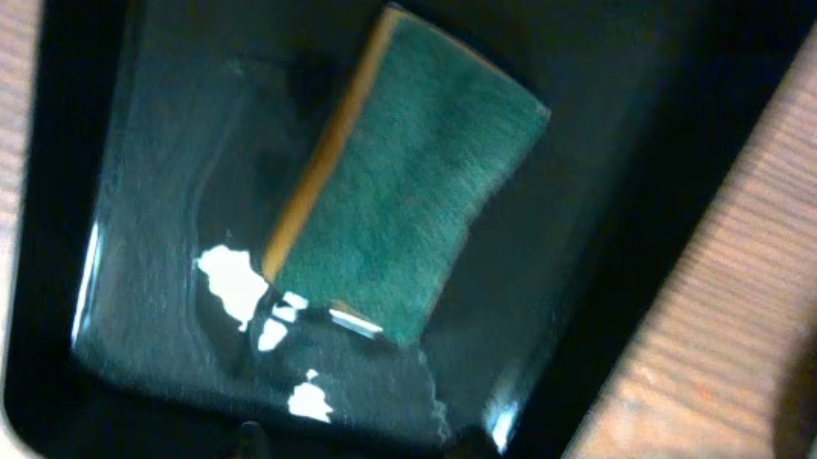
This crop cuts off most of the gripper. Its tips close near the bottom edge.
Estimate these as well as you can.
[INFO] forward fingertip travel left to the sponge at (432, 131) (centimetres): 7.7
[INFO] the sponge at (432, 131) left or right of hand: right
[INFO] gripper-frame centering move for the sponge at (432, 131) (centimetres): right by 2.2, up by 4.6
